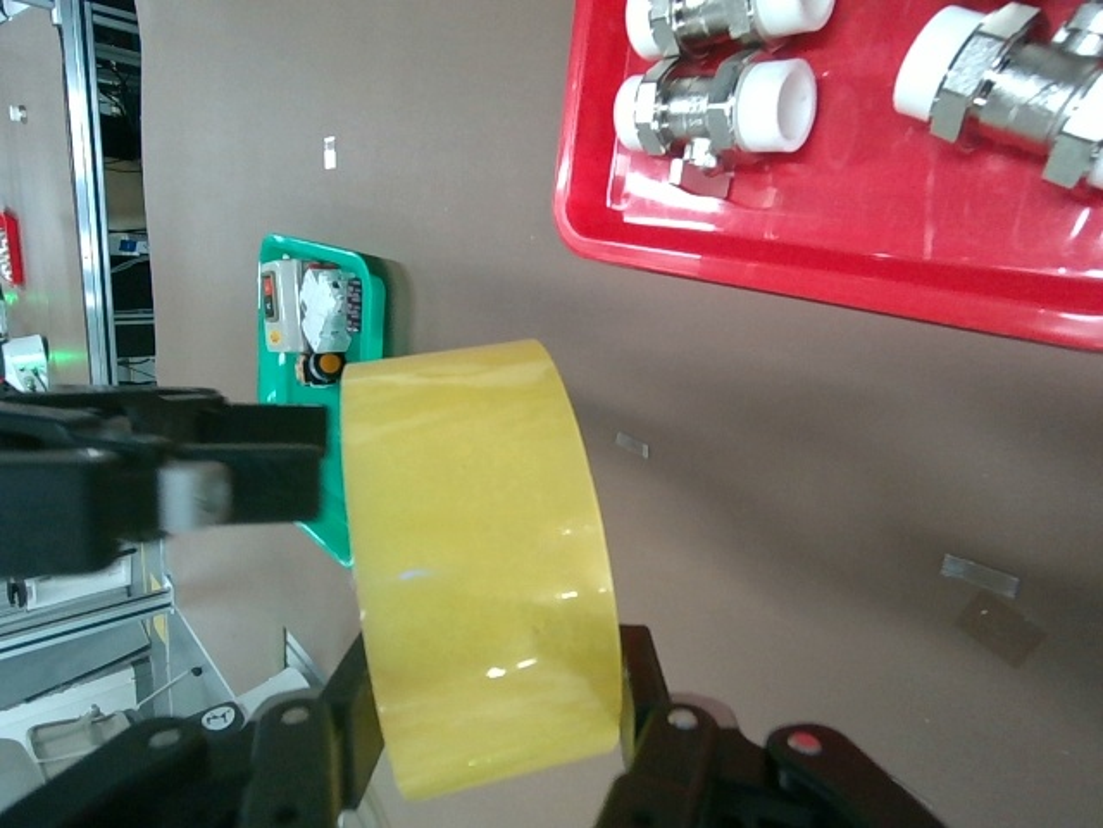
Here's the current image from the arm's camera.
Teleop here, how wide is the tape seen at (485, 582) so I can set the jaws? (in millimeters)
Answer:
Around 44 millimeters
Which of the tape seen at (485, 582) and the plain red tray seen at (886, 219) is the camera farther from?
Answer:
The plain red tray
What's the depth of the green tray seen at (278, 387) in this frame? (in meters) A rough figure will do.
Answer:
Around 0.82 meters
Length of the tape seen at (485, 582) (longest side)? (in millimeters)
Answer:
Around 87 millimeters
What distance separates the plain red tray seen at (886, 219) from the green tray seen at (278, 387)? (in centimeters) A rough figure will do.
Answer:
Around 71 centimeters
